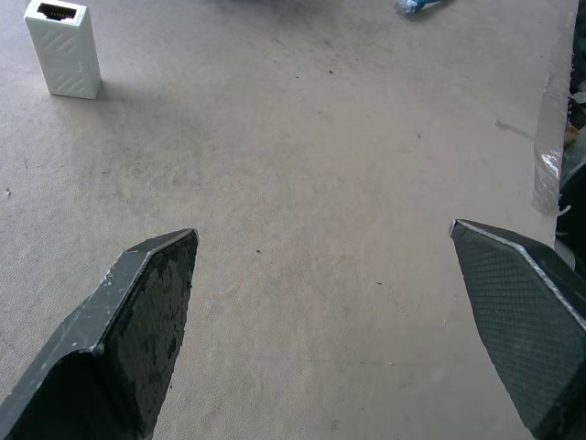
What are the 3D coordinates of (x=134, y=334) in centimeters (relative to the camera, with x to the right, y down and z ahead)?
(-2.8, 2.0, 6.2)

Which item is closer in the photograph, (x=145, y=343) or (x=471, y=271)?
(x=145, y=343)

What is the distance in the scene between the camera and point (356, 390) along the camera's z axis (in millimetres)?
121

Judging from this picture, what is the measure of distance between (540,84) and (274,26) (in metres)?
0.221

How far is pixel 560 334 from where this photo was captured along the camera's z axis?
0.198 ft

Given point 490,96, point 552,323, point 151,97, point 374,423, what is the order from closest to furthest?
point 552,323, point 374,423, point 151,97, point 490,96

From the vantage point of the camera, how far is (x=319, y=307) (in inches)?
5.36

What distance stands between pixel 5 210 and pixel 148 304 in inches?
3.86

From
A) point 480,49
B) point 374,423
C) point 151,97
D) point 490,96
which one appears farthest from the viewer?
point 480,49

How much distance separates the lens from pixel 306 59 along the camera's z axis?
0.234 meters

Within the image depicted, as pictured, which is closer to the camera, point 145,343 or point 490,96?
point 145,343

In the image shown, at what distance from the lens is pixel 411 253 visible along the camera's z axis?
16.2 centimetres

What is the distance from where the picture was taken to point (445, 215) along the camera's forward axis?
18.1cm

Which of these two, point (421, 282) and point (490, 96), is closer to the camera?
point (421, 282)

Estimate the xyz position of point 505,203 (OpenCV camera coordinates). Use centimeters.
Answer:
(11.7, -1.0, 19.8)

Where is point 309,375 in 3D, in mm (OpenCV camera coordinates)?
(5, 52, 121)

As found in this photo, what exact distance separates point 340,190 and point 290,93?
2.81 inches

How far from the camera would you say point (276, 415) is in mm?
111

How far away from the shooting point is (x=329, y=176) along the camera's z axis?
0.177 meters

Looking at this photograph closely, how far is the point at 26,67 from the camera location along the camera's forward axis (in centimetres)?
16.7

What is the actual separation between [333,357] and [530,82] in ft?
0.957

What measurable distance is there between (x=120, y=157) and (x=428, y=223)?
14.3 centimetres

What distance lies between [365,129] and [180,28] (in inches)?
5.04
